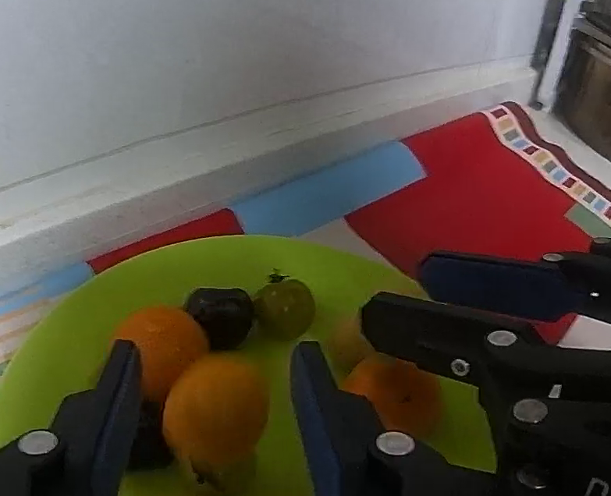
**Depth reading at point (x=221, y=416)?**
Around 13.8 centimeters.

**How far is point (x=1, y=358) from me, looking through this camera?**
Around 17.9 centimeters.

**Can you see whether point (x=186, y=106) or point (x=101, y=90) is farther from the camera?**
Point (x=186, y=106).

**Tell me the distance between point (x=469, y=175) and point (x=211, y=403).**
Around 28.7 centimeters.

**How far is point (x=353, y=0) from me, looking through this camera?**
Around 26.6 centimeters.

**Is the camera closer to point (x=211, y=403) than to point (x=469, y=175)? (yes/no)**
Yes.

